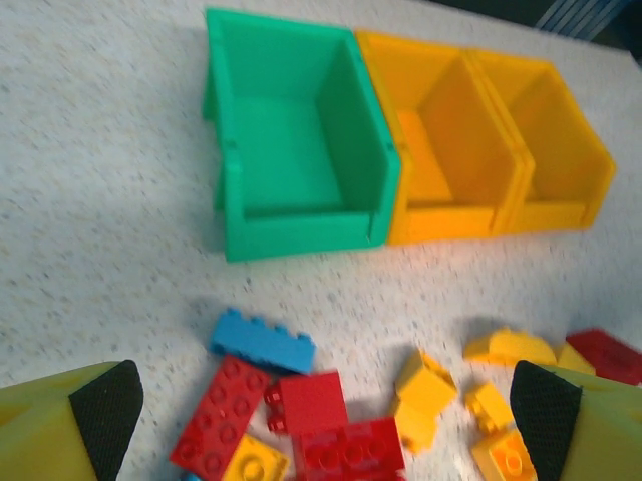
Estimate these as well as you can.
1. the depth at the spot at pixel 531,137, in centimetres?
43.5 cm
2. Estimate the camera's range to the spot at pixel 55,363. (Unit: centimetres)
22.6 cm
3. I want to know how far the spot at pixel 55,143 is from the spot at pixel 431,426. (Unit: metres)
0.336 m
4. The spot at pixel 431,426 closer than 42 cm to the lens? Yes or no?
Yes
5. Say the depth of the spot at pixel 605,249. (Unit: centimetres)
43.2 cm
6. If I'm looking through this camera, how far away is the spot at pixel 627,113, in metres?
0.591 m
